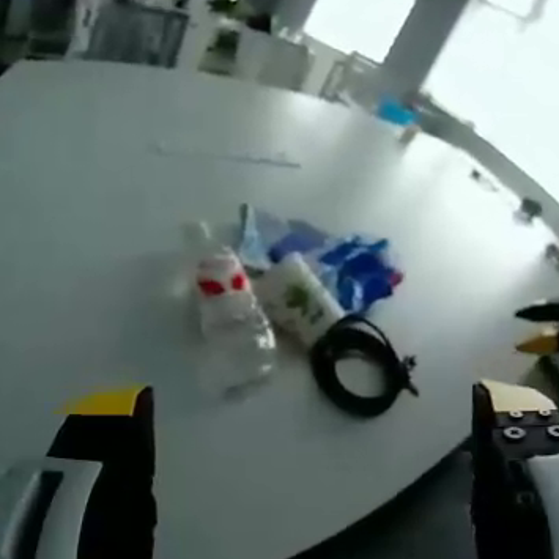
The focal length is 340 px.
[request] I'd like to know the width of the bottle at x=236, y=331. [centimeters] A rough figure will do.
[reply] About 5 centimeters.
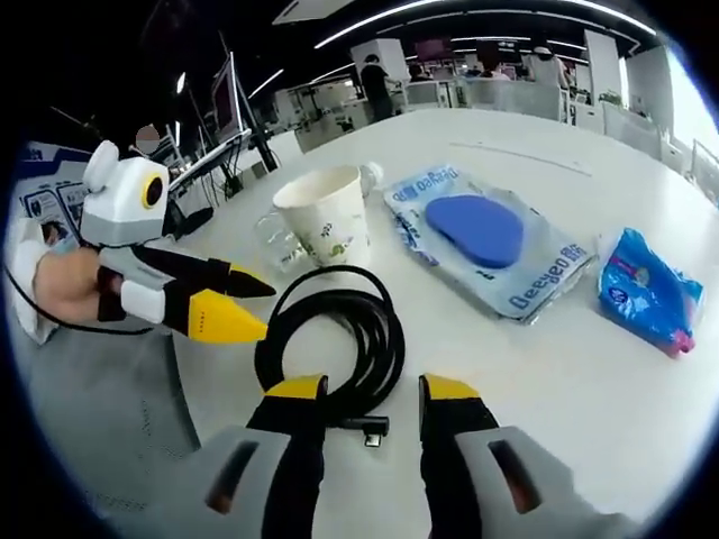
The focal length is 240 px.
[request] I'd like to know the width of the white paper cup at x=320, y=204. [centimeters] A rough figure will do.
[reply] About 6 centimeters.
